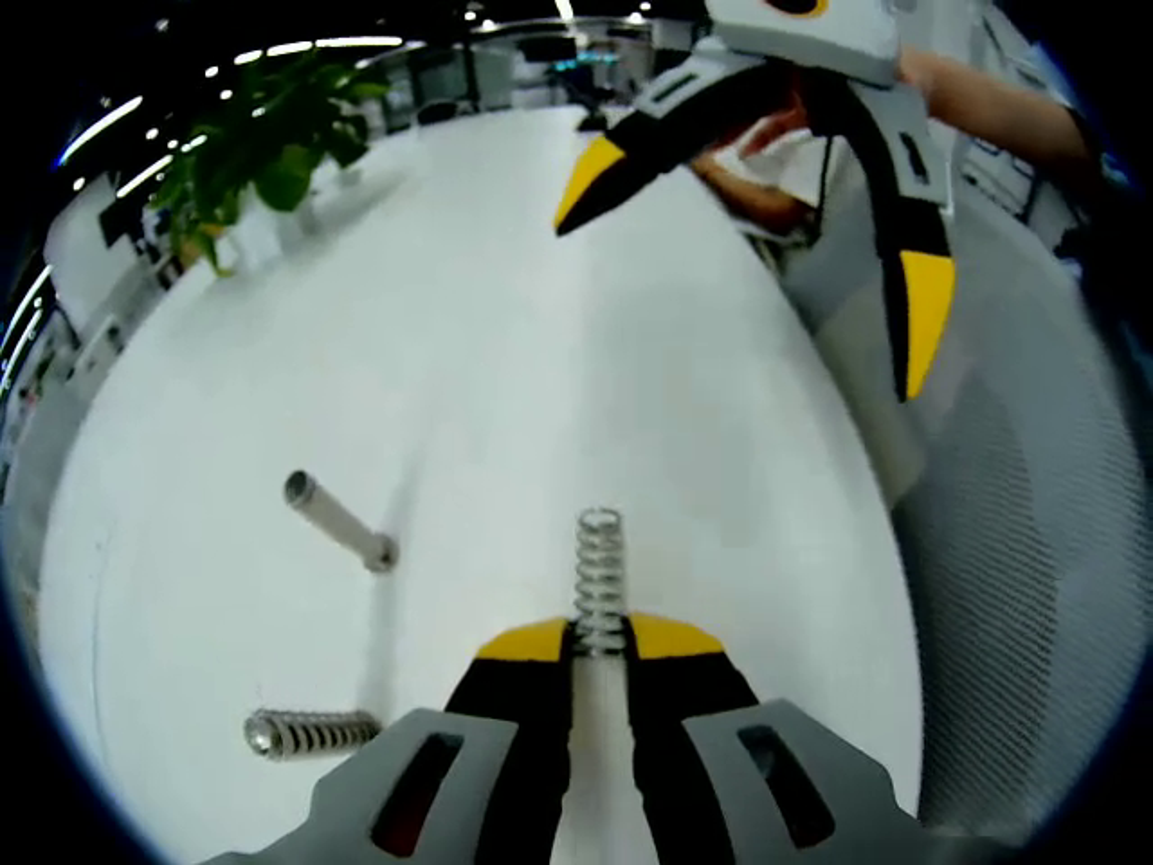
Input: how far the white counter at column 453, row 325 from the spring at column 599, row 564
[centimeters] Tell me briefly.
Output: Looks like 16.6cm.
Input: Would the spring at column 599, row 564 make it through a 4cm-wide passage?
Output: yes
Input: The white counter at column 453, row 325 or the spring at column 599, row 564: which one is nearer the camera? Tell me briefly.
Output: The spring is in front.
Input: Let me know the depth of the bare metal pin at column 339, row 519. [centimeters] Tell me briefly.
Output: Approximately 10.1cm.
